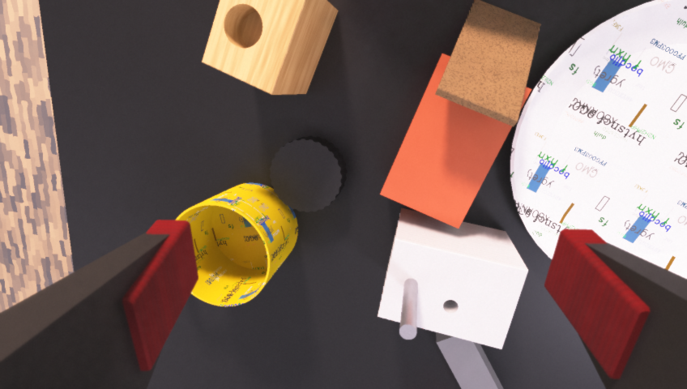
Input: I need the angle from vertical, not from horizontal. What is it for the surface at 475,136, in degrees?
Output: 90 degrees
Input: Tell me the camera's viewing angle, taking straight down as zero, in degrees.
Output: 18 degrees
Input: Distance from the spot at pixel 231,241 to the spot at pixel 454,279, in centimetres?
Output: 18 cm
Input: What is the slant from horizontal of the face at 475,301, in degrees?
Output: 0 degrees
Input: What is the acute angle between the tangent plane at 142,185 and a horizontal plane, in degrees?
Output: 0 degrees
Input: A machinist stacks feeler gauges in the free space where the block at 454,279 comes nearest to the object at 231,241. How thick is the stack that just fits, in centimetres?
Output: 7 cm
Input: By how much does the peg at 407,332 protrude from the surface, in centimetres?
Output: 5 cm
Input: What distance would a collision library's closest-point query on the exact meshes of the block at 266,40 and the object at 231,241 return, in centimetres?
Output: 8 cm
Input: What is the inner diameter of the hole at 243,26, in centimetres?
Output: 2 cm
